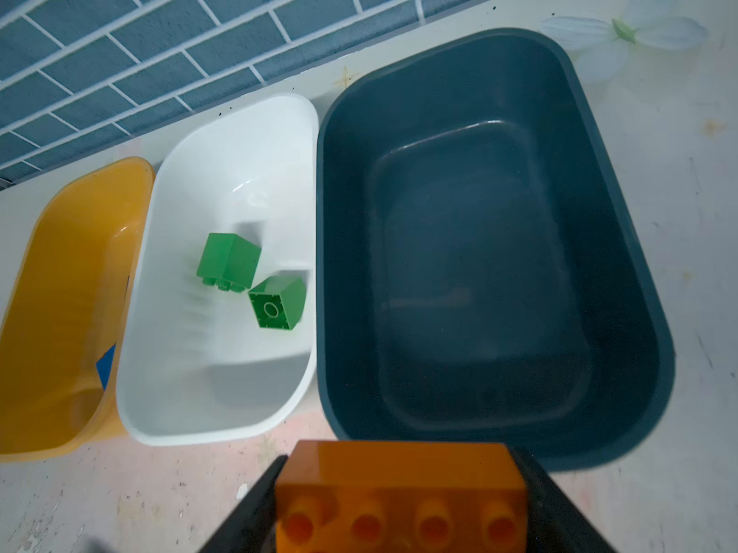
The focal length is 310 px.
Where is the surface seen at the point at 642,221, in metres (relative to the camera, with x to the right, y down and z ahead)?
(0.181, -0.034, 0.192)

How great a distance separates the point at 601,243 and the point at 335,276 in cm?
15.3

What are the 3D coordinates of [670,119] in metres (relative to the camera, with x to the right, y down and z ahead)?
(0.213, -0.104, 0.206)

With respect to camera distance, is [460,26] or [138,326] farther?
[460,26]

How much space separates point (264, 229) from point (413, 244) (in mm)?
153

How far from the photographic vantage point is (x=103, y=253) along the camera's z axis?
1.266 feet

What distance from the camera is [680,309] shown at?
0.170 m

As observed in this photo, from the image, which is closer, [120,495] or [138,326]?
[138,326]

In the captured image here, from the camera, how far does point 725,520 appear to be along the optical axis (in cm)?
13.7

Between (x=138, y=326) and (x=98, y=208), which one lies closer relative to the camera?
(x=138, y=326)

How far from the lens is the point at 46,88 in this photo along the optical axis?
1.500 feet

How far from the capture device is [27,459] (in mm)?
249

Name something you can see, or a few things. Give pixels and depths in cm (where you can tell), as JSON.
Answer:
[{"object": "dark teal rounded plastic tub", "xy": [473, 240], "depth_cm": 22.8}, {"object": "long orange studded brick", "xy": [401, 473]}]

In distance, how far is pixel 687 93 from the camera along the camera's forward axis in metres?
0.206

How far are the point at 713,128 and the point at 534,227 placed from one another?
13.1 centimetres

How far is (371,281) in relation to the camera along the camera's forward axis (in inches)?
9.55

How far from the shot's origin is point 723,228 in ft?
0.572

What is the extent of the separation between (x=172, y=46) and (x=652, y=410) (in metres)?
0.540
